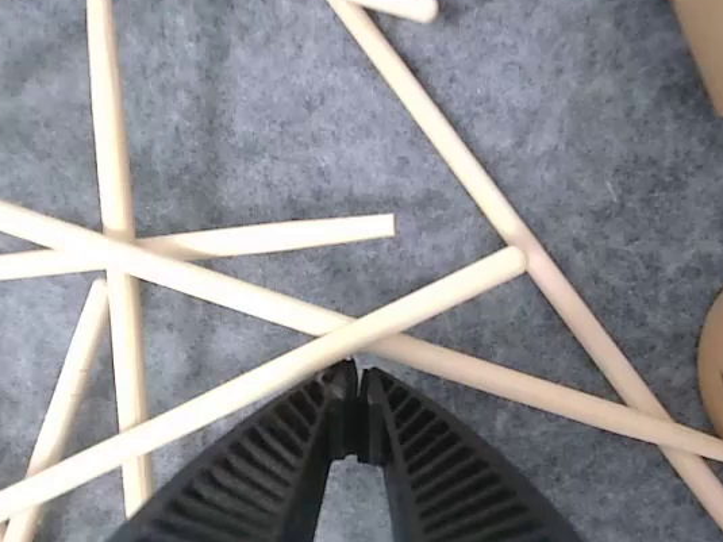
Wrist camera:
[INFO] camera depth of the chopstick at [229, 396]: 5 inches.
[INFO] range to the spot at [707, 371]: 5 inches.
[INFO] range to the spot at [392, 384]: 5 inches.
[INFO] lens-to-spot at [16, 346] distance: 6 inches.
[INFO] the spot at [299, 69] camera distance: 6 inches.
